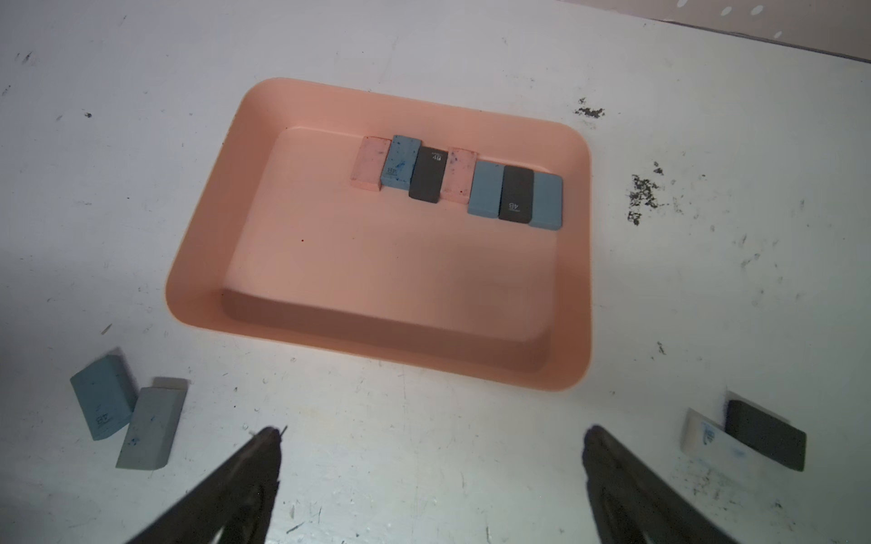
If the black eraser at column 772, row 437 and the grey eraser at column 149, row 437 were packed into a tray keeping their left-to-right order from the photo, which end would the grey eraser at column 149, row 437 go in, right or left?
left
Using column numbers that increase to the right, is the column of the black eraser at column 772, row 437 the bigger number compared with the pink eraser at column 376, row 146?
yes
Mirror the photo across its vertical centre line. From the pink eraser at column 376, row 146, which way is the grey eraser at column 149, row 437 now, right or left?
right
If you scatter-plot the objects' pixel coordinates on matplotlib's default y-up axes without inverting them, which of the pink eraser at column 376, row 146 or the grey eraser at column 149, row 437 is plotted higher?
the grey eraser
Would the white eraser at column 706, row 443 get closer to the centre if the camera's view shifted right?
yes
